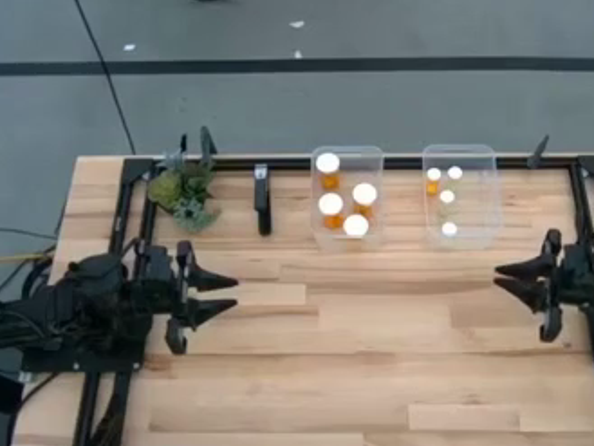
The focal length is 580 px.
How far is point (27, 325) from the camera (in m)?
0.86
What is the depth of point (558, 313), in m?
0.83
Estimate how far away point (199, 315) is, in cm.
88.6
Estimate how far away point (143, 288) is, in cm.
86.8
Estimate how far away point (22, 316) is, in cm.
85.1
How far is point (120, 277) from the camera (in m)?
0.82
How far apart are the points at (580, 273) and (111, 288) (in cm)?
66.1
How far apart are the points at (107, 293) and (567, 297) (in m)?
0.67
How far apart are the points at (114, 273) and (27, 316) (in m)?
0.17
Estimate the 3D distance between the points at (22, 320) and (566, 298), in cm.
81.2
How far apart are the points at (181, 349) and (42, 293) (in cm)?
23.1
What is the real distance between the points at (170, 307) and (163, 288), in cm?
4.9
